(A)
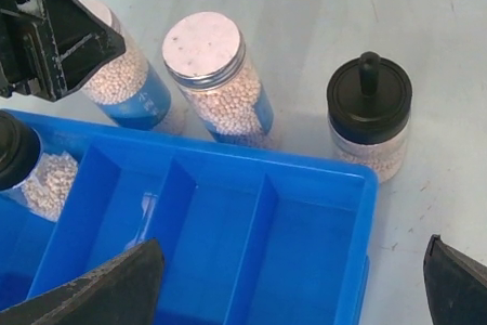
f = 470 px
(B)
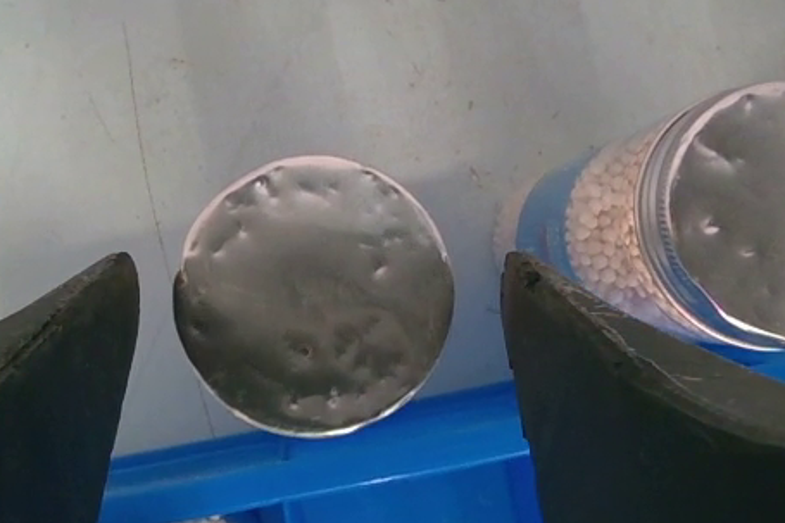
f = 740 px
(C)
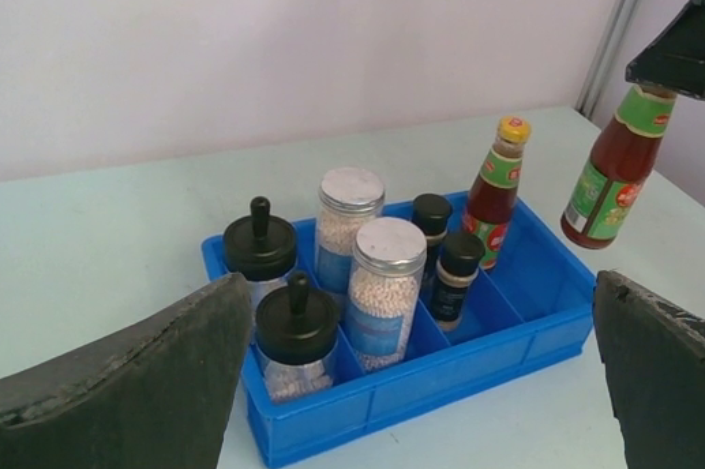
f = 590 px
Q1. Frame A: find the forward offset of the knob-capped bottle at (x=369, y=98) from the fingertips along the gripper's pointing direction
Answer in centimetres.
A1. Close to 18.2 cm.

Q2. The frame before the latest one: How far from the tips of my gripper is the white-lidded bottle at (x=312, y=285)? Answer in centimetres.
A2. My estimate: 0.4 cm.

